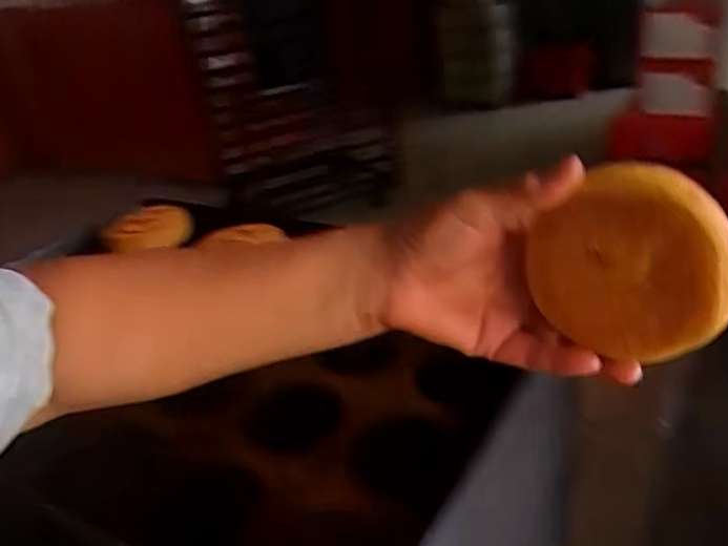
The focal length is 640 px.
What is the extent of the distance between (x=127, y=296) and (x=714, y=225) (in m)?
0.29

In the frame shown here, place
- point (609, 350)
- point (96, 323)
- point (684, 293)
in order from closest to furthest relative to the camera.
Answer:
point (684, 293) → point (609, 350) → point (96, 323)

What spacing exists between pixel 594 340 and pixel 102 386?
0.27 metres

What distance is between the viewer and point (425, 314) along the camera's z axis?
35.0 cm

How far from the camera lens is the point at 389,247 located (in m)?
0.34

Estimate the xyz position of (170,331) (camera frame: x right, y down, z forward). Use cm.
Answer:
(-10.4, 3.2, 35.1)

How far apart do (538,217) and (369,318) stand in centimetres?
10.7

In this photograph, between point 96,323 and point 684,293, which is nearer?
point 684,293

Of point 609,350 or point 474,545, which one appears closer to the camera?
point 609,350

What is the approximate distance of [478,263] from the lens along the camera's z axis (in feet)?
1.13

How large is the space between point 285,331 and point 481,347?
110mm

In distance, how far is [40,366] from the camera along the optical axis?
34.8 centimetres

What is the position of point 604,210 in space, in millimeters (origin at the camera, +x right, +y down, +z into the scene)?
(114, -30, 294)

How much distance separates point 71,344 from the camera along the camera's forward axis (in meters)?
0.36

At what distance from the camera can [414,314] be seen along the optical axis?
348 mm

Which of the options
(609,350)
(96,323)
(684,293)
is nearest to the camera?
(684,293)

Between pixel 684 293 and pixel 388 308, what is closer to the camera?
pixel 684 293

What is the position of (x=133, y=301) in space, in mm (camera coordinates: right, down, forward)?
(-122, 15, 347)

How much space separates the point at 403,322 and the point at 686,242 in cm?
15.0

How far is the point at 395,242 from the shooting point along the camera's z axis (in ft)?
1.12

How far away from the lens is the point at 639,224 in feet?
0.94

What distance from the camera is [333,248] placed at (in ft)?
1.15

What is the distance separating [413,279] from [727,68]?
1.95 m
